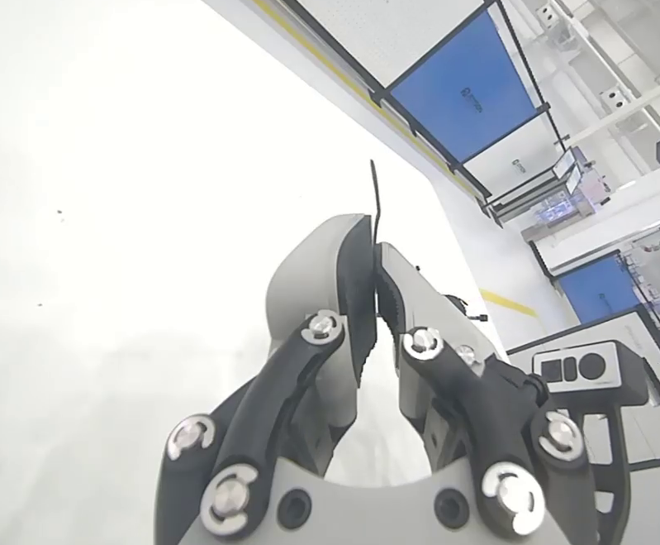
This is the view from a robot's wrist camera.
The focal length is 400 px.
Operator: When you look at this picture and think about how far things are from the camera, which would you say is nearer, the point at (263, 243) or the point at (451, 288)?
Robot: The point at (263, 243)
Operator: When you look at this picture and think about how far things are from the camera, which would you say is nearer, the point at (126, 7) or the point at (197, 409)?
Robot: The point at (197, 409)
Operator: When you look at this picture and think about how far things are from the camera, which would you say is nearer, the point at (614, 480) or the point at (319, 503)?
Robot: The point at (319, 503)
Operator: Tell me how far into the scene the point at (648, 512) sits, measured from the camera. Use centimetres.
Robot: 79.1 centimeters
